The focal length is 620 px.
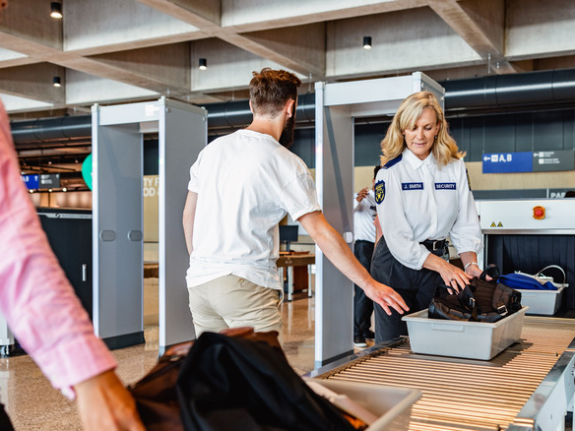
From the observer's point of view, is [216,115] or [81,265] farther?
[216,115]

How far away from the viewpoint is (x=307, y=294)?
31.2 ft

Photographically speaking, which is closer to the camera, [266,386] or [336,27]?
[266,386]

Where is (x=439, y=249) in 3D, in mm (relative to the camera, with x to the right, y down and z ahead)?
(596, 133, 2415)

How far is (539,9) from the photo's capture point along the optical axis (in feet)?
24.5

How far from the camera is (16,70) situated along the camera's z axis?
34.2 ft

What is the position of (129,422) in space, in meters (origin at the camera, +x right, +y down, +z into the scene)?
(-0.17, 0.23, 0.70)

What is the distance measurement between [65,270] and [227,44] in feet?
16.4

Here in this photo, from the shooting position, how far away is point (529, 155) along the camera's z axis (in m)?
9.73

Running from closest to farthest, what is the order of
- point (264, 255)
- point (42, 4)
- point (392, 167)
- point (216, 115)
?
point (264, 255)
point (392, 167)
point (42, 4)
point (216, 115)

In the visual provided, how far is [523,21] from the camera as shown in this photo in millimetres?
7600

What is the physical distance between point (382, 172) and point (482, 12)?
5.19 metres

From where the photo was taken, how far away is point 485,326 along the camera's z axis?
164cm

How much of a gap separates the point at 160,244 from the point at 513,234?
2639mm

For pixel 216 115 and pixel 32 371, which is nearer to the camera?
pixel 32 371

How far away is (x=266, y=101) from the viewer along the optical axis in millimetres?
2123

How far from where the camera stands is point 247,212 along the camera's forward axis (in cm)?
198

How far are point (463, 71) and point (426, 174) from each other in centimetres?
805

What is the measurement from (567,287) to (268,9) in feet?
15.6

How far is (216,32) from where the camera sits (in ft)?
24.1

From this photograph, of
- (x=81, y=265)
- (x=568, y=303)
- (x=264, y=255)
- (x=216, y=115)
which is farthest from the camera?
(x=216, y=115)

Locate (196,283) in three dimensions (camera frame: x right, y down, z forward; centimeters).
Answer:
(-30, 23, 207)

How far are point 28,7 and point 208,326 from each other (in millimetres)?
6700
